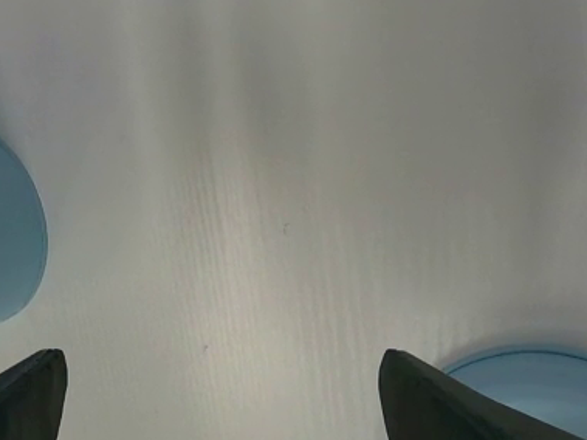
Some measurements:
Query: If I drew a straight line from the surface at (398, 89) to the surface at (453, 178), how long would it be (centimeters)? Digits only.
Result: 3.8
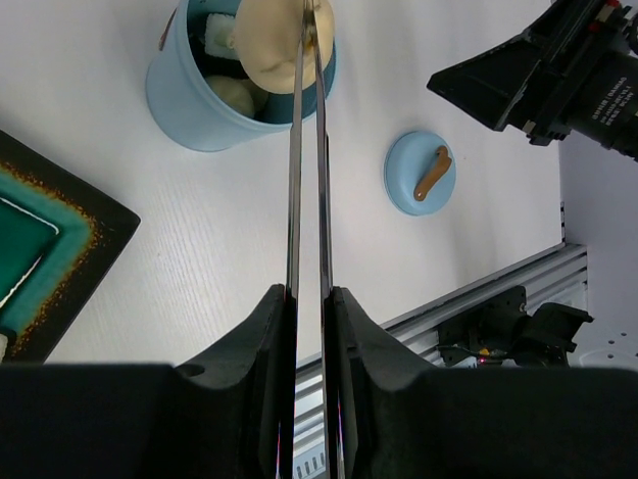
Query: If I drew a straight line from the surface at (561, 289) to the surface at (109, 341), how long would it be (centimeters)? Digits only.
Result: 75.1
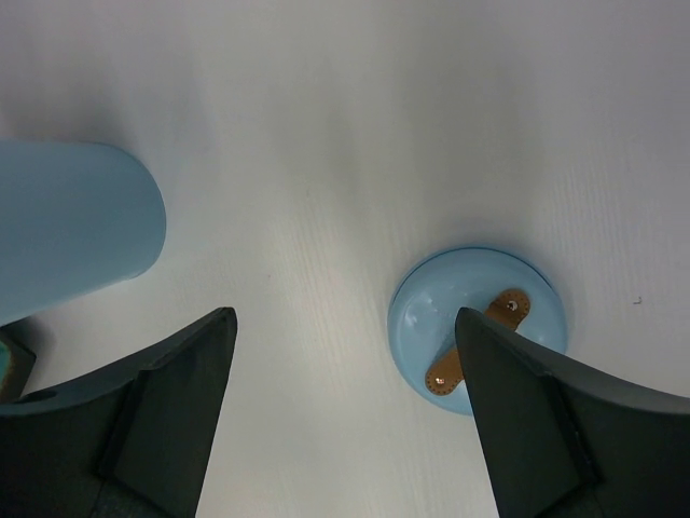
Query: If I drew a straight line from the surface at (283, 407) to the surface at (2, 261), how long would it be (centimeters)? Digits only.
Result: 20.3
